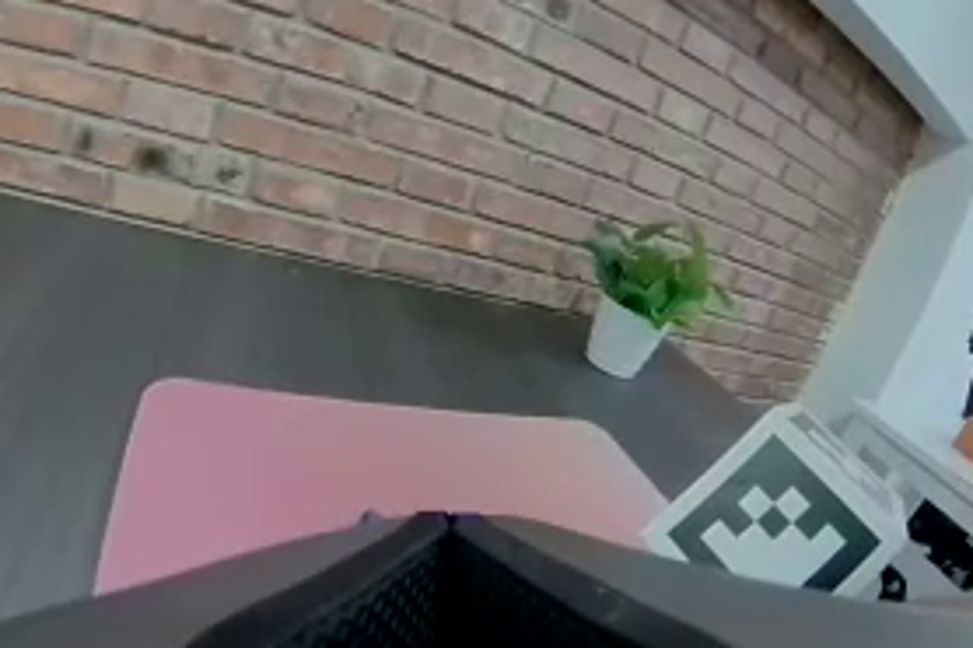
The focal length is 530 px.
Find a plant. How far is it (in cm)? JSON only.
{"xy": [652, 278], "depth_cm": 69.2}
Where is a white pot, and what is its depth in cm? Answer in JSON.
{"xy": [621, 345], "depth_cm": 69.5}
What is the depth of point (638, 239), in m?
0.737
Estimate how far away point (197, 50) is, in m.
0.588
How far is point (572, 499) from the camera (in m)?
0.416
